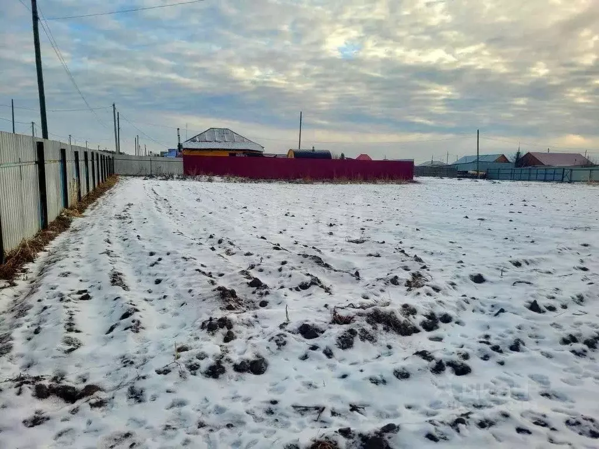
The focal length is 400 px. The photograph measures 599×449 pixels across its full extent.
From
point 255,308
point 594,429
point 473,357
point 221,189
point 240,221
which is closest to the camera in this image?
point 594,429

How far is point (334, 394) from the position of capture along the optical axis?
2727mm

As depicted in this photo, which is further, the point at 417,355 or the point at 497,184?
the point at 497,184

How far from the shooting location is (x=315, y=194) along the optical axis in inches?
672

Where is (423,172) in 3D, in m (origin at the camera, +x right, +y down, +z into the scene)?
(18.72, -7.89, 59.97)

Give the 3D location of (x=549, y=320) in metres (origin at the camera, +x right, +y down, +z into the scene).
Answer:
(2.34, 0.90, 3.73)

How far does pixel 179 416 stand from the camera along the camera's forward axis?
2.50 metres

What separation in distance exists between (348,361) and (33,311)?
314cm

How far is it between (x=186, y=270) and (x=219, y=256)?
731 millimetres

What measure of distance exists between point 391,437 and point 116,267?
4.31 m

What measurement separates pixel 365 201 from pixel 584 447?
40.7 ft

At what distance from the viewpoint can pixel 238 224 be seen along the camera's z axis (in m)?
8.35

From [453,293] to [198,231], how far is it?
495cm

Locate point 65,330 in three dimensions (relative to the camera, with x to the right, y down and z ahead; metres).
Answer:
(-2.09, 0.95, 3.56)

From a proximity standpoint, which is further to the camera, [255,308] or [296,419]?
[255,308]

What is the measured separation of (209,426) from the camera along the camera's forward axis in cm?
242

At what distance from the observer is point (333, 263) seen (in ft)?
18.1

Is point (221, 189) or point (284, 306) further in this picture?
point (221, 189)

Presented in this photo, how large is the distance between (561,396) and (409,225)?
5.93 metres

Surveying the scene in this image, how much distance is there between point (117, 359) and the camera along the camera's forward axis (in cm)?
315

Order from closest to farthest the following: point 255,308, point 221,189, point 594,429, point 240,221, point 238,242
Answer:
point 594,429 → point 255,308 → point 238,242 → point 240,221 → point 221,189

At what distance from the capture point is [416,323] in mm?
3725

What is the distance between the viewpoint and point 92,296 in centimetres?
439
